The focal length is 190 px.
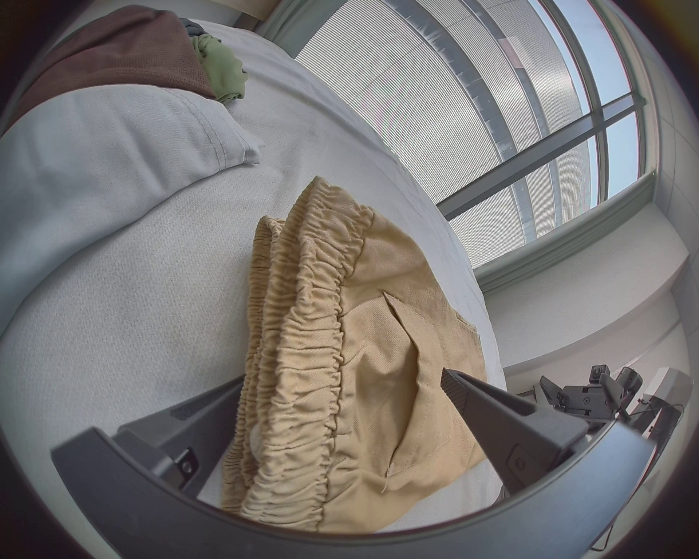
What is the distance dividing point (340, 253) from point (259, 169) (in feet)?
0.414

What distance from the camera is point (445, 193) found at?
1.202 meters

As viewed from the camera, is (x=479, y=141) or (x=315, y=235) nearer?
(x=315, y=235)

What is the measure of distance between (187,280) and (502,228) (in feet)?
5.928

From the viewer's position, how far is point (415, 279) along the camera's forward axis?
152 millimetres

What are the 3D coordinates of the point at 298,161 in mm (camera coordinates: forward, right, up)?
(182, -55, 130)

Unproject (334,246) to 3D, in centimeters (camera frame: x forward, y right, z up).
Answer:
(7.7, -0.6, 1.4)

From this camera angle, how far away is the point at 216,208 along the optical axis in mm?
98

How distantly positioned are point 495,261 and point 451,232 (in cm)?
77.4

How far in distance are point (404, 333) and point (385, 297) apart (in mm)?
26

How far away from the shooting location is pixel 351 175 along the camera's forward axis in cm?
26.3

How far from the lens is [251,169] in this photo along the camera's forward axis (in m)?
0.131

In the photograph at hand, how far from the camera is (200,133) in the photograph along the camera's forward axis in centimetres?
7.7

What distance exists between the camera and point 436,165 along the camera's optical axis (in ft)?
3.432

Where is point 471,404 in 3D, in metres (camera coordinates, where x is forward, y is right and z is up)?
(0.063, 0.053, -0.054)

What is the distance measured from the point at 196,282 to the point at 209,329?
0.024 m

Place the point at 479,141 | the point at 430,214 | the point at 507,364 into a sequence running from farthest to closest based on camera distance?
the point at 507,364 → the point at 479,141 → the point at 430,214

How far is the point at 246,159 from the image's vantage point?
4.88 inches

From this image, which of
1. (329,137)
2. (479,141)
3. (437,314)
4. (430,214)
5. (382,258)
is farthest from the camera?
(479,141)

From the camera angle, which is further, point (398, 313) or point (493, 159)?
point (493, 159)

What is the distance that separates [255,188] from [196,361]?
0.124m

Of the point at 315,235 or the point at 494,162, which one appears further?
the point at 494,162

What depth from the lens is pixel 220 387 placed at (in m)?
0.059
